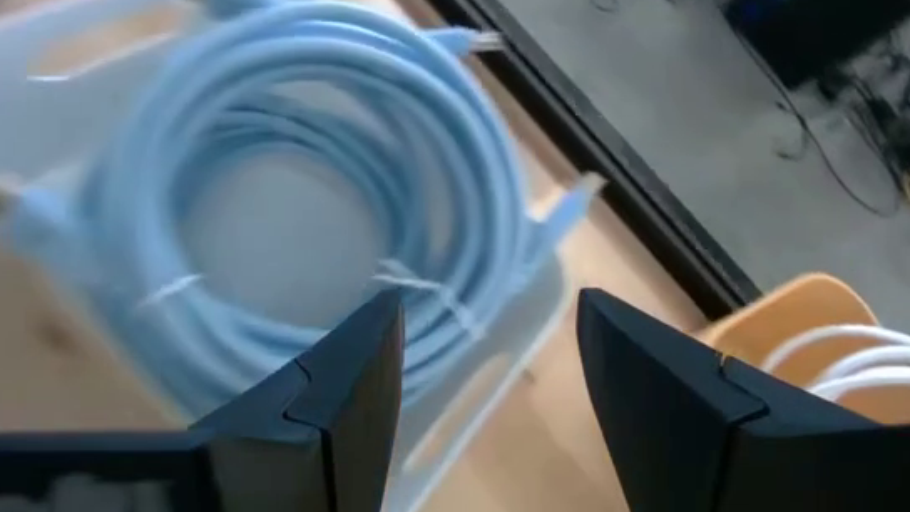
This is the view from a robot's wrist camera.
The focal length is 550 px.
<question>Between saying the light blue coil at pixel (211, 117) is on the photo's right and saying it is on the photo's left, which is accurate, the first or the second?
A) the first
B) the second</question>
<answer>B</answer>
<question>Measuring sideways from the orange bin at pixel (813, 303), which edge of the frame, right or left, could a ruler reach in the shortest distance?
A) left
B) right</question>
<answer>B</answer>
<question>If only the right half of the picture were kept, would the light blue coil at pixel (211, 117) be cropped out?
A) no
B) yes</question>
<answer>B</answer>
